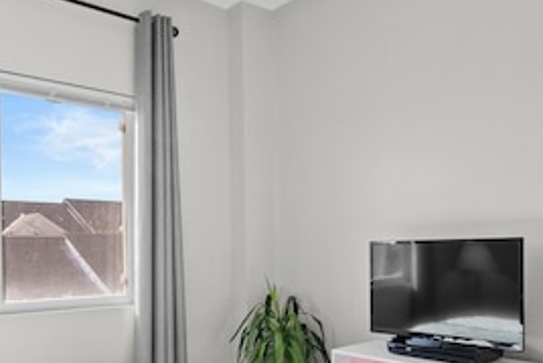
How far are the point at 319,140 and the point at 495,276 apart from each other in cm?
151

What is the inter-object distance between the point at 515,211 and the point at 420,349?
0.76m

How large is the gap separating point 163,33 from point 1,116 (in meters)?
1.02

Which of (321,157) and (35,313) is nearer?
(35,313)

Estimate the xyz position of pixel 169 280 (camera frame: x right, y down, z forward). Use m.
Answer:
(-0.58, 0.57, 3.31)

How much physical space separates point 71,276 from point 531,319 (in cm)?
234

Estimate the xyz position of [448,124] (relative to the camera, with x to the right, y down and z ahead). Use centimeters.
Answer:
(88, -27, 298)

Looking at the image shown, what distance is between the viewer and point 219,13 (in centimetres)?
397

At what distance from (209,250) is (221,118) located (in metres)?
0.85

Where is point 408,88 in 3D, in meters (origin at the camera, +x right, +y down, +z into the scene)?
(0.72, -0.48, 3.20)

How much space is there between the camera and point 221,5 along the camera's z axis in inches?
156

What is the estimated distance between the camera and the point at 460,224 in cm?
287

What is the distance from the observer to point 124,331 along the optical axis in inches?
129

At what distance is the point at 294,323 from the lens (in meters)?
3.42

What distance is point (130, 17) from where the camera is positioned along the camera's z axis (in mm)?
3463

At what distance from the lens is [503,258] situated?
97.0 inches

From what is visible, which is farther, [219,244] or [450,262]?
[219,244]

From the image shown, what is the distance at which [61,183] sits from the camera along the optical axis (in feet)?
10.7

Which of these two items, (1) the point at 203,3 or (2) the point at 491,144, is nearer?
(2) the point at 491,144

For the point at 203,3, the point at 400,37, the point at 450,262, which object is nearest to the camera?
the point at 450,262

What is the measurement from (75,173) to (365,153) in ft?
5.33

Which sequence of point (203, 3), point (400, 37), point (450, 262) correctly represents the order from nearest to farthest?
point (450, 262) < point (400, 37) < point (203, 3)

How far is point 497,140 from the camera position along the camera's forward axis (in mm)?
2772
